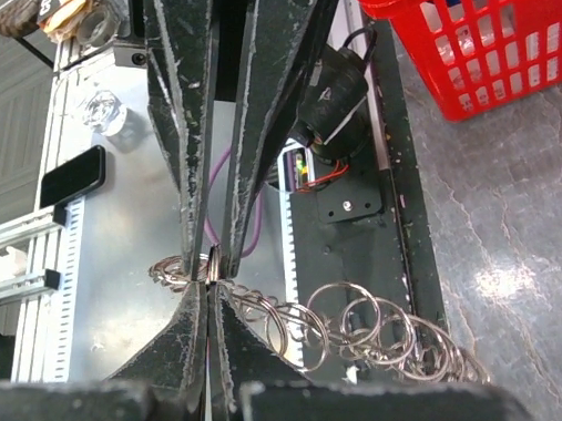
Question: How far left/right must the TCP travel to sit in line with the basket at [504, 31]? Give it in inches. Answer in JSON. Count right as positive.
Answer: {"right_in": 9.0}

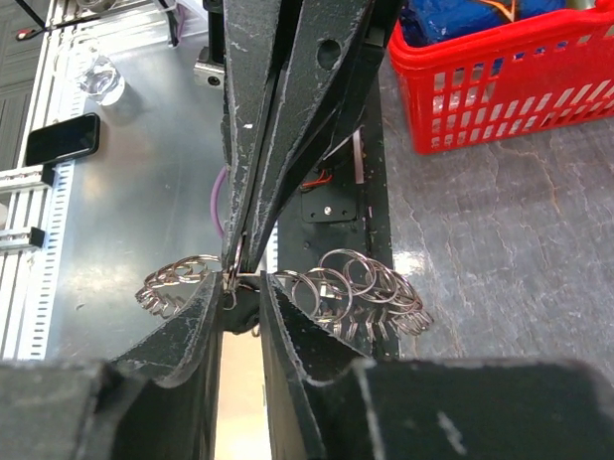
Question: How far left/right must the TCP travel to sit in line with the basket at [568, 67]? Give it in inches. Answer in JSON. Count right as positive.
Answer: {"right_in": 11.2}

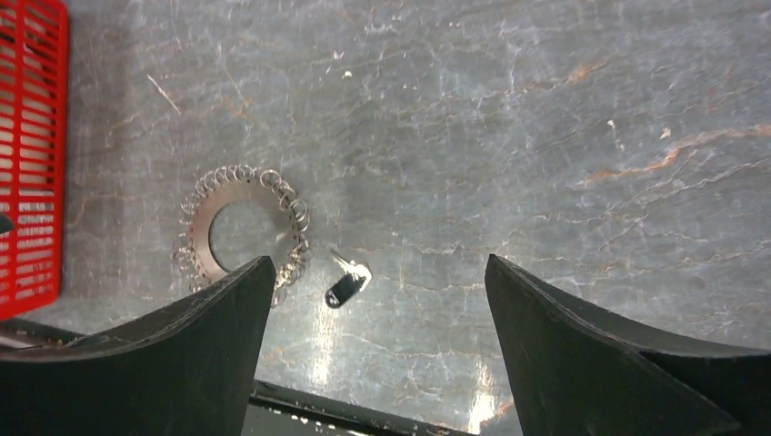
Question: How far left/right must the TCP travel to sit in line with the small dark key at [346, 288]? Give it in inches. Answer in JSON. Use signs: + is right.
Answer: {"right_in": -1.4}

